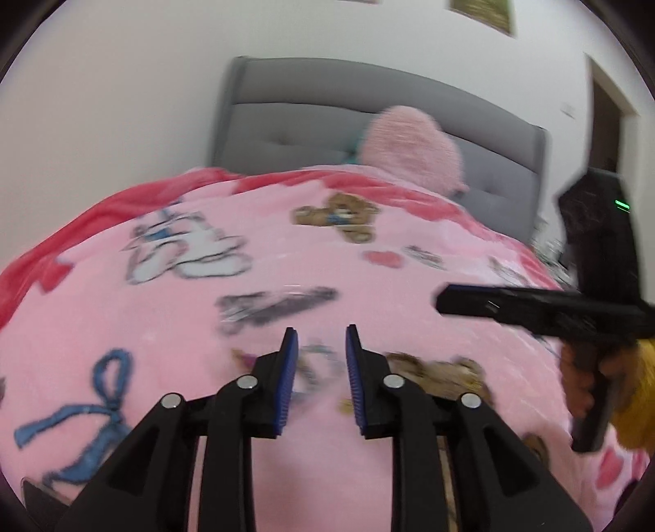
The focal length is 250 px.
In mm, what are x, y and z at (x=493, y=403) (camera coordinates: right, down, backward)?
(200, 151, -218)

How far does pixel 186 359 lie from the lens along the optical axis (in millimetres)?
210

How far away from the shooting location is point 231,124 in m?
0.923

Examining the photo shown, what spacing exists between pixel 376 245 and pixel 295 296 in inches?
9.90

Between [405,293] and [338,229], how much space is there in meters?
0.211

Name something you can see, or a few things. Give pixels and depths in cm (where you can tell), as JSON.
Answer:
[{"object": "doorway", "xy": [610, 123]}, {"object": "white wall", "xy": [115, 102]}, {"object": "pink printed blanket", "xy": [287, 254], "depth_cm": 40.7}, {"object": "fluffy pink pillow", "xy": [414, 147], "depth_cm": 72.8}, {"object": "grey padded headboard", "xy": [311, 111], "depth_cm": 87.1}]

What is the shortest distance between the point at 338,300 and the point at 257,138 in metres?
0.890

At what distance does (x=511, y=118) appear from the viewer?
29.90 inches

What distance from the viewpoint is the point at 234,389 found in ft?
0.238

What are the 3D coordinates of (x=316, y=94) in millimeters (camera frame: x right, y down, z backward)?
(-33, -753, -851)

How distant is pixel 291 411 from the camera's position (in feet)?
0.653

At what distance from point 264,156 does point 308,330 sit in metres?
0.874

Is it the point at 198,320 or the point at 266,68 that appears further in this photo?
the point at 266,68

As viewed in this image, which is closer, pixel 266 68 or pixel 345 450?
pixel 345 450

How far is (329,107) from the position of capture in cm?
86.5

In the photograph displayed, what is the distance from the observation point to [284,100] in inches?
34.49

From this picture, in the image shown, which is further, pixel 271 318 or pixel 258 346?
pixel 271 318

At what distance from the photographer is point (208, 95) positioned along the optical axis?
778mm
